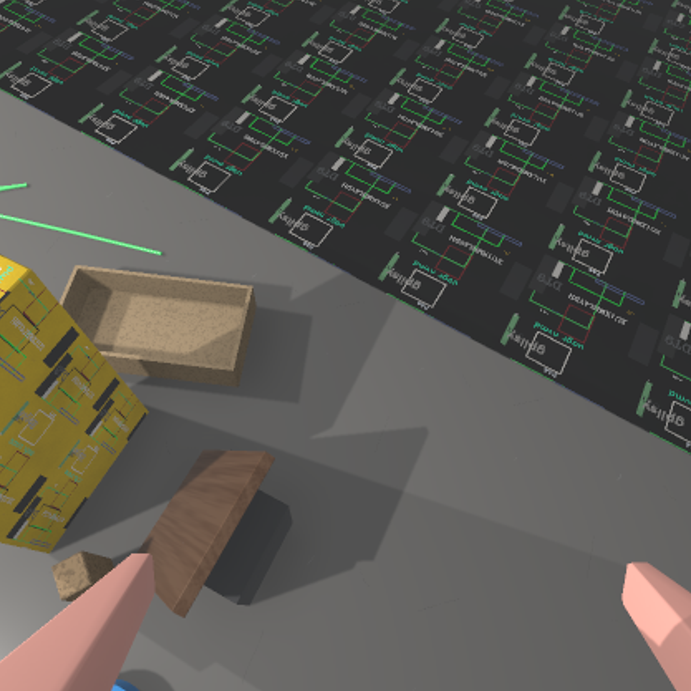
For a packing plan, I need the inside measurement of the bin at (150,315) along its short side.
Approximately 67 millimeters.
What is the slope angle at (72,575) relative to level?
Approximately 0 deg.
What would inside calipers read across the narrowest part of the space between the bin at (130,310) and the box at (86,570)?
Approximately 129 millimeters.
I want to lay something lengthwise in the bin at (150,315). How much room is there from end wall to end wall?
Approximately 135 millimeters.
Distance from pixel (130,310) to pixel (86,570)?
Approximately 204 millimeters.
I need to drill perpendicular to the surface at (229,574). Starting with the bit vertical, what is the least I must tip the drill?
Approximately 0 deg.
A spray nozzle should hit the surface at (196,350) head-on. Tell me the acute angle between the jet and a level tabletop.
Approximately 90 deg.
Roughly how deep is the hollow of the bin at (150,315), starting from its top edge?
Approximately 29 millimeters.
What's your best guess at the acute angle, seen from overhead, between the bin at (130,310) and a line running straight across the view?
Approximately 6 deg.
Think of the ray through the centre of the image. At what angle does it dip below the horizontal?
Approximately 64 deg.
